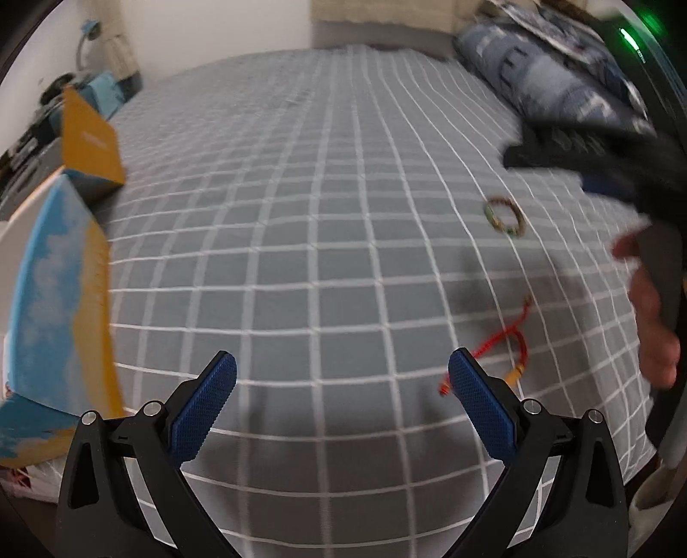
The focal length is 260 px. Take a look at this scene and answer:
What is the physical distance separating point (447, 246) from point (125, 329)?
309 millimetres

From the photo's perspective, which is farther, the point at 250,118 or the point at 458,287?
the point at 250,118

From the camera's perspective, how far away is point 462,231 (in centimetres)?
24.1

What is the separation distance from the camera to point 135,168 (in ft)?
1.167

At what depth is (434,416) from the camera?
5.86 inches

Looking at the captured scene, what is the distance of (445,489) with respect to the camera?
0.117m

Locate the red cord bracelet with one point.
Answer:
[503,352]

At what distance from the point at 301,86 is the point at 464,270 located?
2.132 feet

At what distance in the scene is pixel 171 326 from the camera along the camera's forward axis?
18.3 cm

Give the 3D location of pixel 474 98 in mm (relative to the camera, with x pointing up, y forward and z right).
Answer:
(555, 578, 400)

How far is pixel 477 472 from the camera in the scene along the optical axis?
0.397 feet

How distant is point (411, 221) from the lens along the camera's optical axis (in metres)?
0.245

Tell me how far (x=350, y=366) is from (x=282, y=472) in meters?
0.085

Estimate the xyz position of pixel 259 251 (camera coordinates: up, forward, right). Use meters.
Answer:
(0.026, 0.222, -0.071)

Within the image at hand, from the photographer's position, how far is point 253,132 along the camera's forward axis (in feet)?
1.269

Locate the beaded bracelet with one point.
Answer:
[505, 214]

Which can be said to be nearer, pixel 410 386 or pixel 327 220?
pixel 410 386

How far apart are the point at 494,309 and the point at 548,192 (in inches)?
10.67

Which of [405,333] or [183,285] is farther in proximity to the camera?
[183,285]
